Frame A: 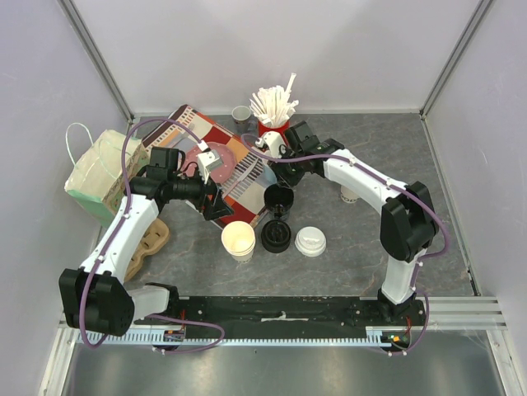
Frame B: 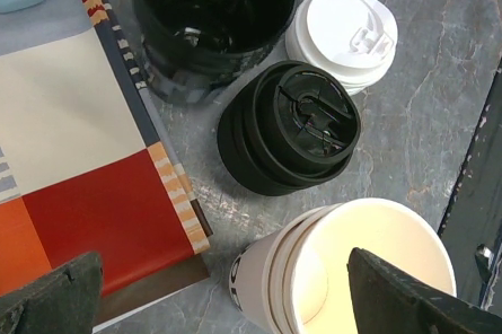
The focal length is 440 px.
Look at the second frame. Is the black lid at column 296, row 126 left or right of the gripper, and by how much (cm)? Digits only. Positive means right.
4.6
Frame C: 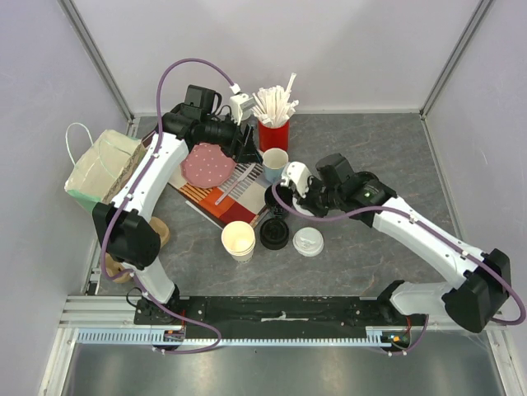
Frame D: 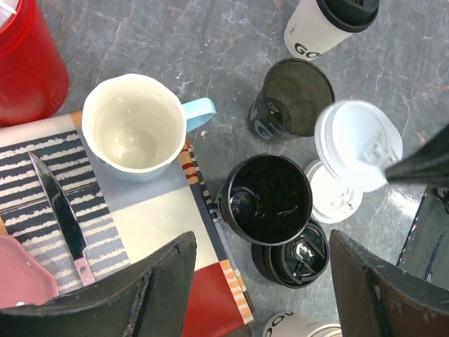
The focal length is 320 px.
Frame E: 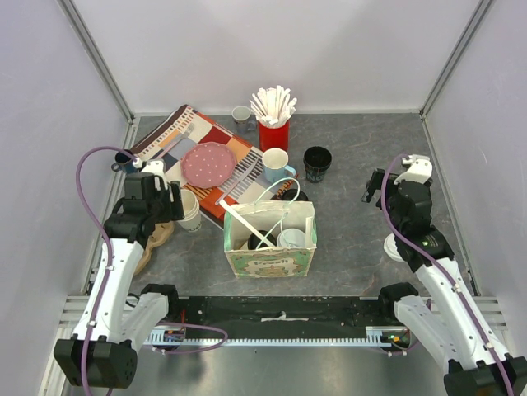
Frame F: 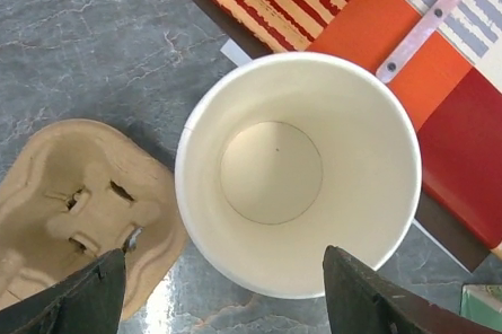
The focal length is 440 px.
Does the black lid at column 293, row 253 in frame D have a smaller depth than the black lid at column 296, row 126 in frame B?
no
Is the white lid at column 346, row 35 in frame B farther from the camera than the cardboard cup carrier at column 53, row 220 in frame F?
yes
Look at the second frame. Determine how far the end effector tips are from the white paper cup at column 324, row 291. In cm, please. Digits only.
17.8
